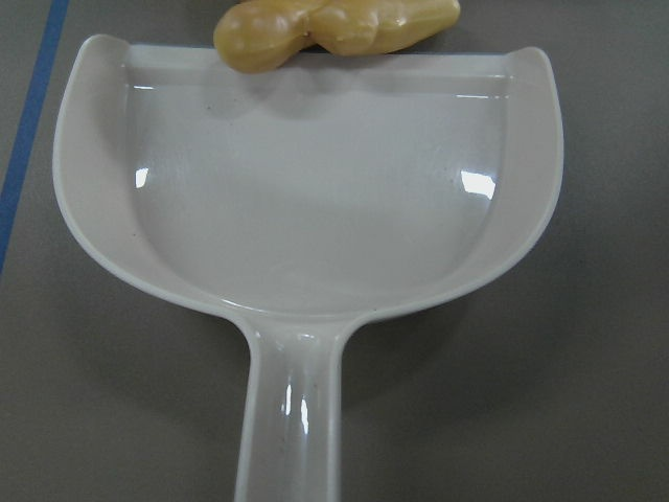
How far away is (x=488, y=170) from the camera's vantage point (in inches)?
9.92

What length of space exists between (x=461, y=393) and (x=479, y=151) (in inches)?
4.87

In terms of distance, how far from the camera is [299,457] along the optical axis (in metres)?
0.171

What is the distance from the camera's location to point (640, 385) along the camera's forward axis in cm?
22.3

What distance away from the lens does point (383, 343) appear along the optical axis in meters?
0.228

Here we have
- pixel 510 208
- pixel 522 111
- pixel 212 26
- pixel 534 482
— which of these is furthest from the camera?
pixel 212 26

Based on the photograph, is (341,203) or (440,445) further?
(341,203)

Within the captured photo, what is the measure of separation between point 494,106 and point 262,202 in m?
0.136

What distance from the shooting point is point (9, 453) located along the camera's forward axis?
0.212 meters

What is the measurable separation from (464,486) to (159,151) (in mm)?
217

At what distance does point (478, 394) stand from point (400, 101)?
155 millimetres

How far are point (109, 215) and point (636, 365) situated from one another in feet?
0.831

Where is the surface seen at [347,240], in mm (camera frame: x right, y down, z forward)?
(6, -7, 241)

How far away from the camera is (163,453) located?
8.38 inches

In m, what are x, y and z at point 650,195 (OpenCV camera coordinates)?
(0.164, -0.031, 0.251)

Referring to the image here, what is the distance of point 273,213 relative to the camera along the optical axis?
0.801ft

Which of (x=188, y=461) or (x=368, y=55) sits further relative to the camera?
(x=368, y=55)

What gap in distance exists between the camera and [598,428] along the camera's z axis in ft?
0.714

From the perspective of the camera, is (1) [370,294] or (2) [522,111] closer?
(1) [370,294]

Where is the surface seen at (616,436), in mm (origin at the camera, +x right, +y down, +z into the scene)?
(126, 82, 217)

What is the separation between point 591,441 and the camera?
8.50 inches

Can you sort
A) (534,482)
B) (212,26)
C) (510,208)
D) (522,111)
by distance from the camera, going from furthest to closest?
1. (212,26)
2. (522,111)
3. (510,208)
4. (534,482)

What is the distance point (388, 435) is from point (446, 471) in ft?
0.095
